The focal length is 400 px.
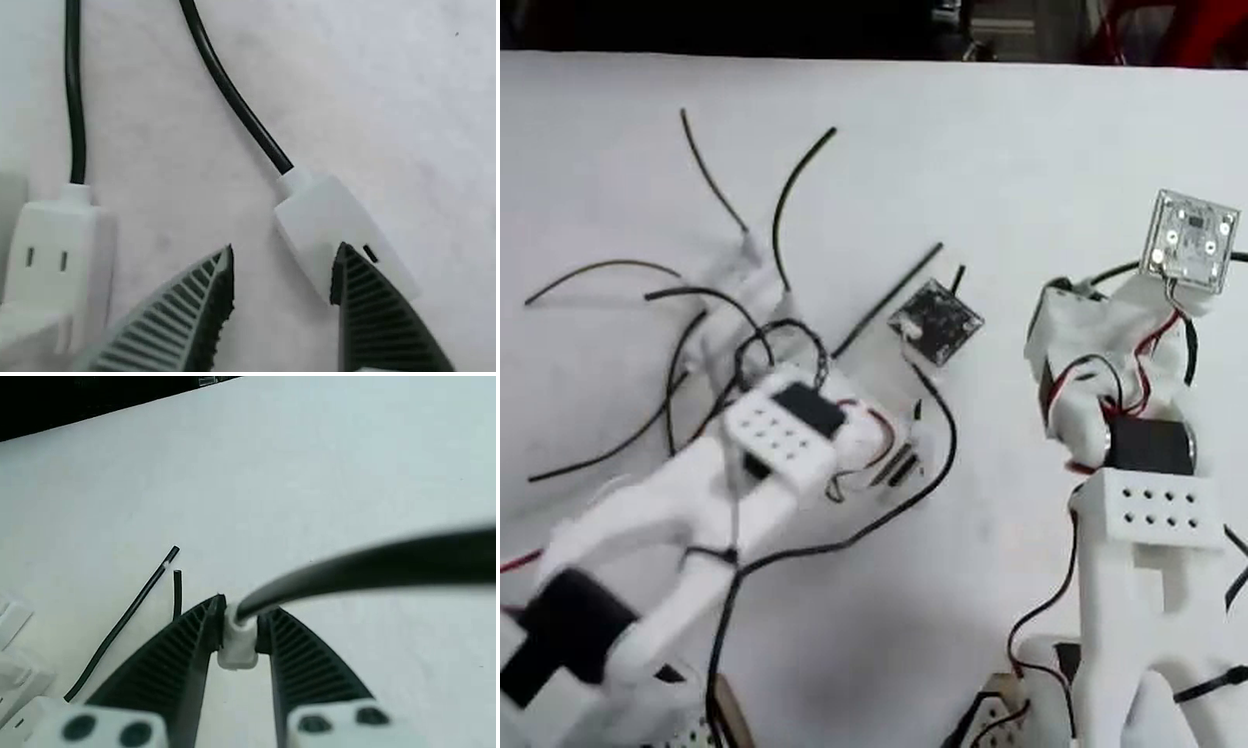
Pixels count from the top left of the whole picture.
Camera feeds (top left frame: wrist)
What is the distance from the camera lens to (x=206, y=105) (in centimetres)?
15.0

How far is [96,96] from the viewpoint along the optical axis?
15.2 cm

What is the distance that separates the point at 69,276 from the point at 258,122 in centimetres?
8.5

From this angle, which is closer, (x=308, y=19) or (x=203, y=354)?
(x=203, y=354)

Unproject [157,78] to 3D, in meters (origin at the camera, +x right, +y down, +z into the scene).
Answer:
(-0.034, -0.040, 0.150)

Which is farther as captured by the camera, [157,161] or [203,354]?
[157,161]

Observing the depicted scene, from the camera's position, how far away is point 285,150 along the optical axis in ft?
0.484

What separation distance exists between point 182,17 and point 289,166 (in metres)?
0.068

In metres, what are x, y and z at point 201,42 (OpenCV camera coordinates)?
(-0.017, -0.052, 0.144)

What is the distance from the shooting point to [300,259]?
14.3cm

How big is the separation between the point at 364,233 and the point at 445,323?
0.156 feet

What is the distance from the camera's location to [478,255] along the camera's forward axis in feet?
0.481

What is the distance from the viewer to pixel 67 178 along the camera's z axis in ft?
0.506

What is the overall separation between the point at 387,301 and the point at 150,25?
122mm

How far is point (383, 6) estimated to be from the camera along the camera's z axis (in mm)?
140

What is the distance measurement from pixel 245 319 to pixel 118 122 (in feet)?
0.294

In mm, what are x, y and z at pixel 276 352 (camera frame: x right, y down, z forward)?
(11, 63, 154)

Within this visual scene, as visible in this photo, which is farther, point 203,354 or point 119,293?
point 119,293

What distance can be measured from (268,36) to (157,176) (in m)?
0.066

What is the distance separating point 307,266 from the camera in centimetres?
14.2

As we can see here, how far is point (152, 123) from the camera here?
0.497 ft
